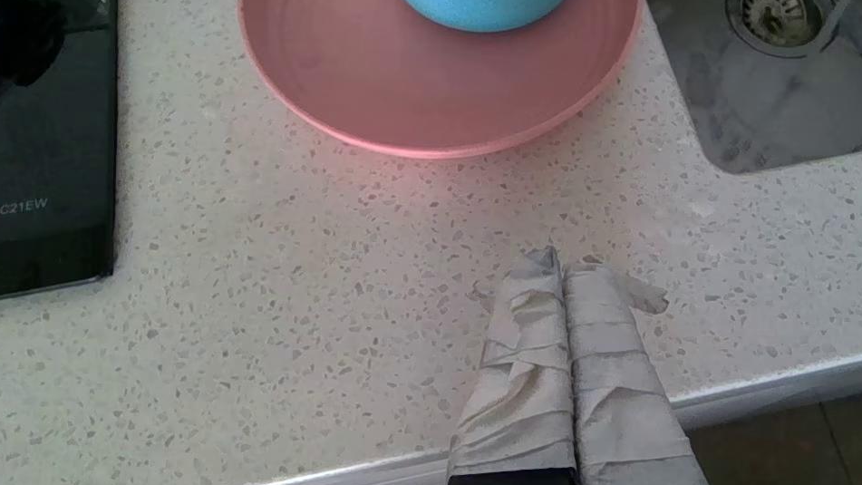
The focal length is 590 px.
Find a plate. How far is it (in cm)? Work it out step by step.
Position in the image: (424, 84)
Endpoints: (253, 63), (621, 63)
Size in the image = 621 - 253 = 368 px
Real size ≈ 16.4 cm
Distance from the camera = focal length · real size / size in the image = 590 · 16.4 / 368 = 26.3 cm
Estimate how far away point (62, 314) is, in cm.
26.2
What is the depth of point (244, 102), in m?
0.29
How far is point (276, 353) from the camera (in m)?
0.26
